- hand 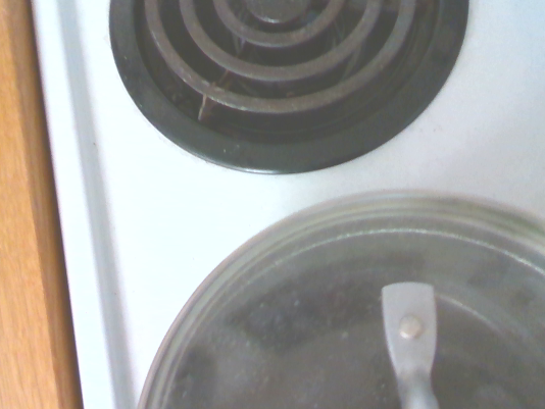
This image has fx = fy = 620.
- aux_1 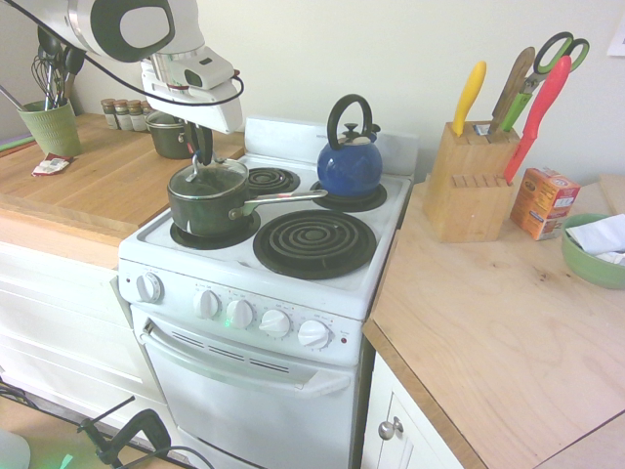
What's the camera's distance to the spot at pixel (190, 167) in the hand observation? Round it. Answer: Approximately 12 inches.
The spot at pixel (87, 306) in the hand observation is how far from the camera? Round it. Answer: Around 12 inches.
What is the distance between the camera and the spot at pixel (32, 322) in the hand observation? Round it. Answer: The camera is 12 inches from the spot at pixel (32, 322) in the hand observation.
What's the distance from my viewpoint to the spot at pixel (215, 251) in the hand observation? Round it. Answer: Maybe 12 inches.
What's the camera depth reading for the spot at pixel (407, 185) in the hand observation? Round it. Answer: That's 12 inches.
